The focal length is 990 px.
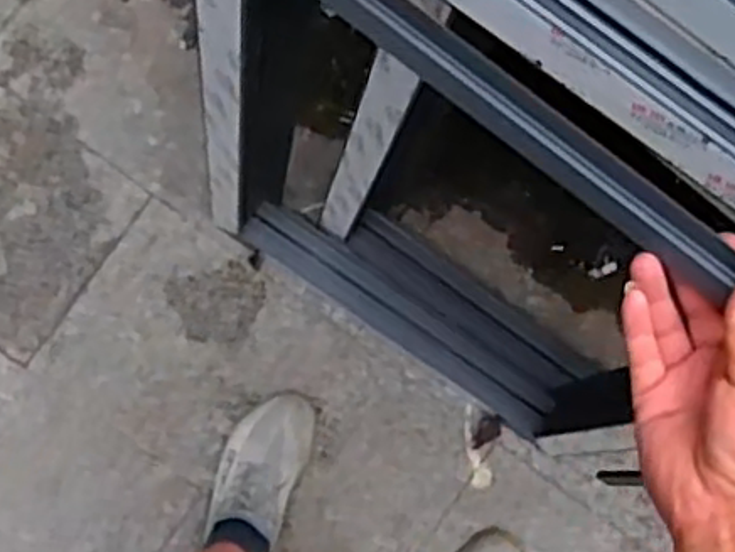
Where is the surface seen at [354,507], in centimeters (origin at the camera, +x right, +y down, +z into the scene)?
(-1.4, 32.4, 139.0)

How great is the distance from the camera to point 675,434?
0.534 m

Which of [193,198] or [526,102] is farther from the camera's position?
[193,198]

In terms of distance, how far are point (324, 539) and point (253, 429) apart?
188mm

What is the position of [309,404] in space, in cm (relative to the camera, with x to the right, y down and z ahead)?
(-7.7, 17.9, 138.6)

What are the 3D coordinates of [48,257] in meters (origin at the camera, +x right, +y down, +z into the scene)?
(-0.429, -0.024, 1.393)

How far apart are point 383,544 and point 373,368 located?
0.246 meters

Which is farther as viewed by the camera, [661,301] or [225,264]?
[225,264]

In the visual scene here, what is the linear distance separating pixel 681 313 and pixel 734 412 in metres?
0.090

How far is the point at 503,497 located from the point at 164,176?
0.654 meters

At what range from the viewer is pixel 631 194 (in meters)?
0.556

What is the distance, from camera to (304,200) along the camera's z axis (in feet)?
4.612

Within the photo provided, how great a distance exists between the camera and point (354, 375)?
139.3 cm

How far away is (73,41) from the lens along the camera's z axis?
1.408 m

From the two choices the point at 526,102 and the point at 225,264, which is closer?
the point at 526,102

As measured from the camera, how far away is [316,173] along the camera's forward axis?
4.613 ft

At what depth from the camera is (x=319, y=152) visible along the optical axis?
1.406m

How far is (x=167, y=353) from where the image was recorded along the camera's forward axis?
4.587 ft

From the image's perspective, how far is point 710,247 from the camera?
1.761ft

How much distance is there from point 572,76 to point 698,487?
0.228 meters

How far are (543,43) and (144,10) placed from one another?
1015 mm
